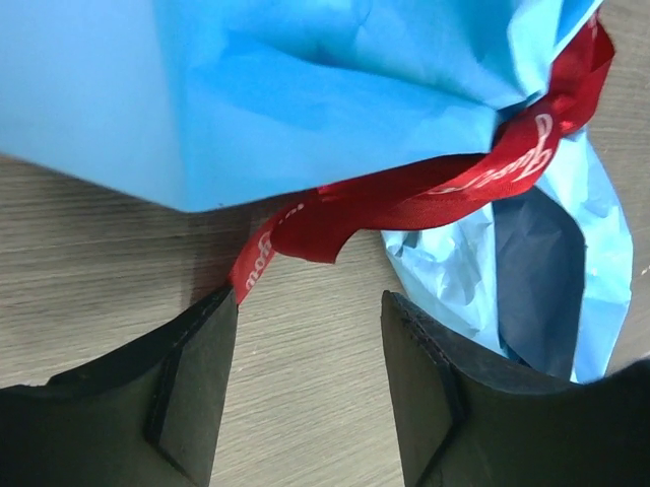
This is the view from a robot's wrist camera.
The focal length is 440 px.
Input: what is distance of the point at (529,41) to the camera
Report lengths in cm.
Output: 9.3 centimetres
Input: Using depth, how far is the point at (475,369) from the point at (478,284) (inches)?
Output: 3.5 inches
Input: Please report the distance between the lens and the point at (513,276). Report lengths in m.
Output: 0.160 metres
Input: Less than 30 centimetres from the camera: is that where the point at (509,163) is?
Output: yes
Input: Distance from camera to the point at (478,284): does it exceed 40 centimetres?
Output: no
